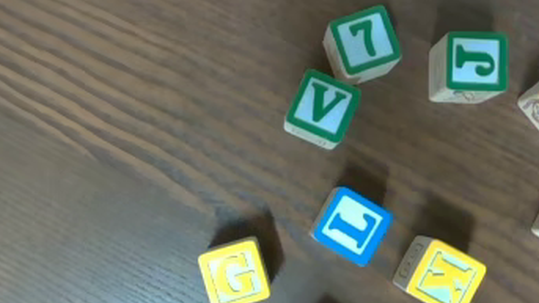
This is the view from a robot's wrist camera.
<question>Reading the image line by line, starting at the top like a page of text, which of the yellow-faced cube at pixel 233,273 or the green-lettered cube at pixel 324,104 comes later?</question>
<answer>the yellow-faced cube</answer>
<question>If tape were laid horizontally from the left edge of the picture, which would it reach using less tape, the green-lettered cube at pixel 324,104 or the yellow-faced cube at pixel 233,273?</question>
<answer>the yellow-faced cube</answer>
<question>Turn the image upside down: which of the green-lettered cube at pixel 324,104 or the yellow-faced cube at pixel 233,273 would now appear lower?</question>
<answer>the green-lettered cube</answer>
